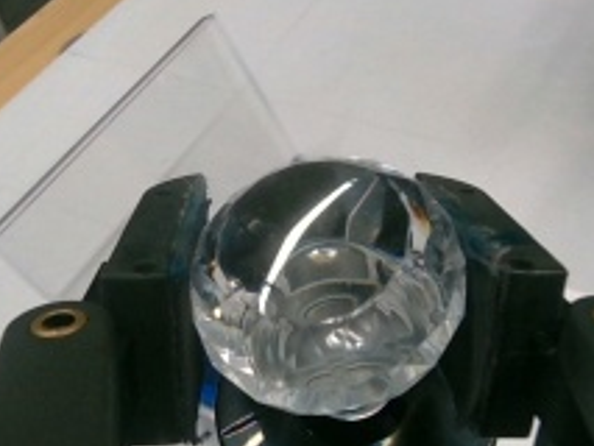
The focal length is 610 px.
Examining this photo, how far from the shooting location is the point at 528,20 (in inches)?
15.35

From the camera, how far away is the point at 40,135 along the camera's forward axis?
1.258 feet

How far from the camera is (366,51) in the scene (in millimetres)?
393

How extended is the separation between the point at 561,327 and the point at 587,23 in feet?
1.171

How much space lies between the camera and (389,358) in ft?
0.284

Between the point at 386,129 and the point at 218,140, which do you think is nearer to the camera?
the point at 218,140

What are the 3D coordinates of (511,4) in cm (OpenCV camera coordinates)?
(13.8, -14.0, 40.4)

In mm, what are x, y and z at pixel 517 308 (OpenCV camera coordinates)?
(29, 11, 81)

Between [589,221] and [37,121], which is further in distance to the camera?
[37,121]

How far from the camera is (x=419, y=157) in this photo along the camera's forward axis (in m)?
0.327

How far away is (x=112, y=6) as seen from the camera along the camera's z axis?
1.548 feet

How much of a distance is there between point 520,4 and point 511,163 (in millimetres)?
144

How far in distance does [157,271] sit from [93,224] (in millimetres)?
168

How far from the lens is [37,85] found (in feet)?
1.377

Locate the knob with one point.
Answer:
(327,285)

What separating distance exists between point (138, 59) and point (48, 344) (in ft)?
1.248

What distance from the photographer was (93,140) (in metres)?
0.232

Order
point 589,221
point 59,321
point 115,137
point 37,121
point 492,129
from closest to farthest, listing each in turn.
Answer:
point 59,321 → point 115,137 → point 589,221 → point 492,129 → point 37,121
